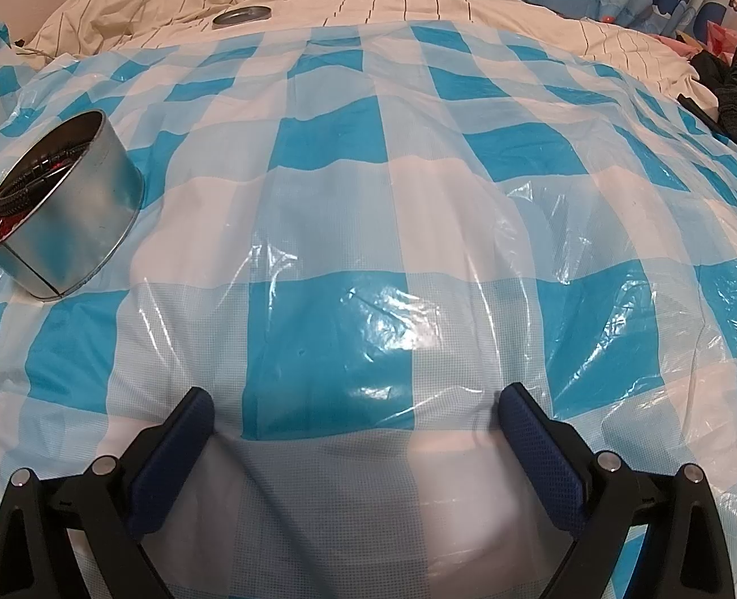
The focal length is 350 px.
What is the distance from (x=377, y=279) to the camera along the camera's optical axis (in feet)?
0.36

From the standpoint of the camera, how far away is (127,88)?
23.0cm

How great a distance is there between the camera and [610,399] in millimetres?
104

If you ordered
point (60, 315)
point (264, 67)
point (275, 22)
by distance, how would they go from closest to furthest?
point (60, 315) < point (264, 67) < point (275, 22)

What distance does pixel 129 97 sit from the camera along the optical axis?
221 mm

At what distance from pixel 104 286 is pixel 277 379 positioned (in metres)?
0.09

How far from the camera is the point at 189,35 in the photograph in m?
0.39

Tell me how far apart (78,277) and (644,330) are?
255mm

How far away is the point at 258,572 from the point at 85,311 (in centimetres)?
11.8

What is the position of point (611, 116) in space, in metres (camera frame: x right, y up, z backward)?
(0.191, 0.141, -0.195)

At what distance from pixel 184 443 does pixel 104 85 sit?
37.2cm

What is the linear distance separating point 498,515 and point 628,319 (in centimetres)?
9.3

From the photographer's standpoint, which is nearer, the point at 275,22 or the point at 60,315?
the point at 60,315

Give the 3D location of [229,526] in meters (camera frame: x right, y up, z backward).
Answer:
(-0.036, -0.061, -0.073)

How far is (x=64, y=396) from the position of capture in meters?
0.09

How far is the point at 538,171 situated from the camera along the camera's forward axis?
0.498 feet

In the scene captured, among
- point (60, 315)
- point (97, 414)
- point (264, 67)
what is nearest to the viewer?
point (97, 414)

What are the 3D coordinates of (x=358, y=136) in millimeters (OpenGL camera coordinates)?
(-4, 77, -153)

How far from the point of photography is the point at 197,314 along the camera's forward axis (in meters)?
0.11

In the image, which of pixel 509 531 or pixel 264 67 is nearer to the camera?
pixel 509 531

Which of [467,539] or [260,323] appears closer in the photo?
[467,539]

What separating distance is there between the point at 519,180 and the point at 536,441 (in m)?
0.12

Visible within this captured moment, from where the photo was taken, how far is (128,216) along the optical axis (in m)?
0.14
